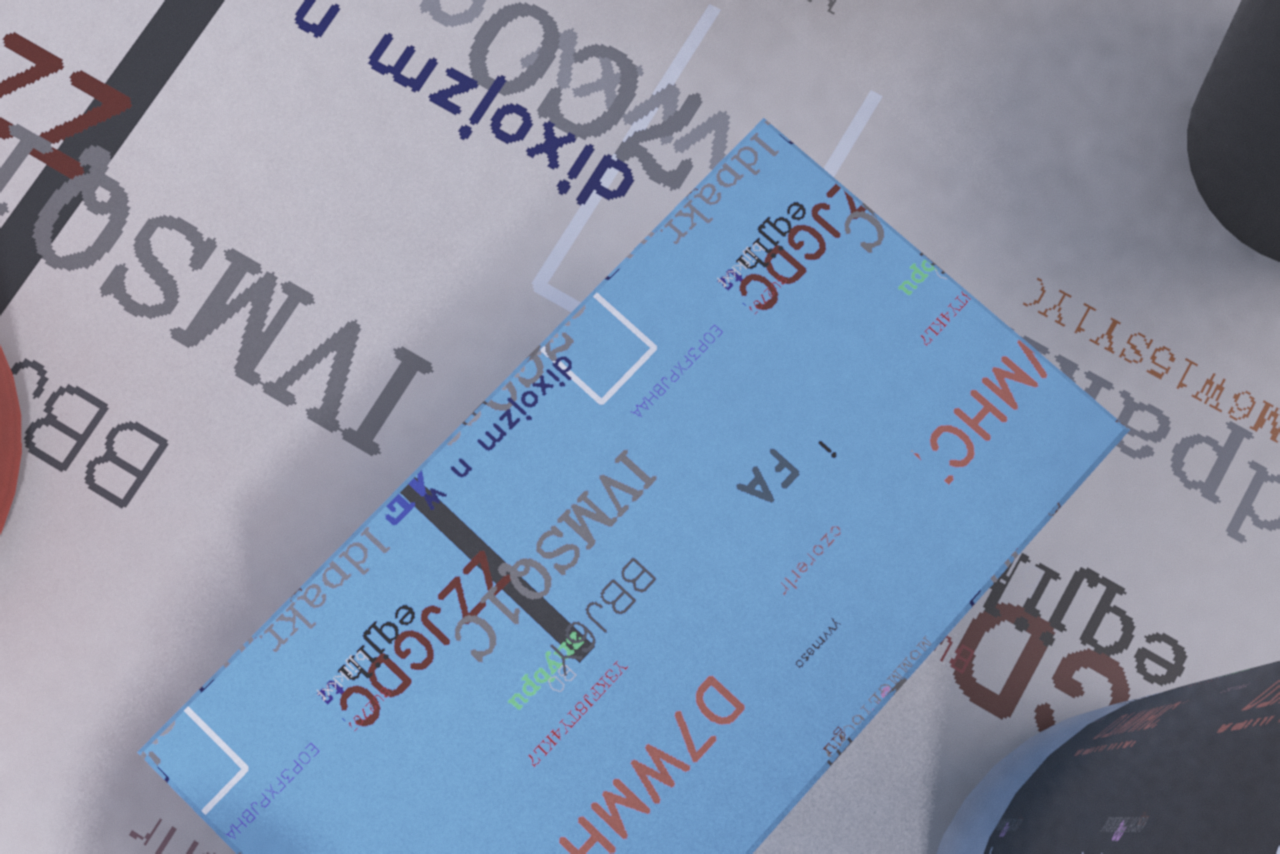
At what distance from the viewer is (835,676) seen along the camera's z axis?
0.21 metres

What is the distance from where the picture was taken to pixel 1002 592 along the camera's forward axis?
0.29 meters

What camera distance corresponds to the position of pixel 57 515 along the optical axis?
297 mm

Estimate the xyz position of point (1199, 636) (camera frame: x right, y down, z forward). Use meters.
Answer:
(0.099, 0.037, 0.292)

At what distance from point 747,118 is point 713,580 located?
0.413 ft

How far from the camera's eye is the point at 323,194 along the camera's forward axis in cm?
31.2

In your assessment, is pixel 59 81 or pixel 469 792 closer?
pixel 469 792

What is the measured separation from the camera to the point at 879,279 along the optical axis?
0.745 ft

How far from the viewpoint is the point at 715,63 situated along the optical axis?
0.32 m

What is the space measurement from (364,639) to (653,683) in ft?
0.12

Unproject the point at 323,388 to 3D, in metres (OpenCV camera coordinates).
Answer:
(-0.058, -0.007, 0.303)

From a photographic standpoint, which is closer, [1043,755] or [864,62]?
[1043,755]

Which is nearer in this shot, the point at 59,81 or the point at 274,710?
the point at 274,710

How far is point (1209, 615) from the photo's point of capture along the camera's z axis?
29.2 centimetres

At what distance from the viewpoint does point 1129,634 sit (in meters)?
0.29

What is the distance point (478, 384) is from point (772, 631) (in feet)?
0.34

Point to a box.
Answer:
(655,553)

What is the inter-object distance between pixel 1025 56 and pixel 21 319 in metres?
0.20
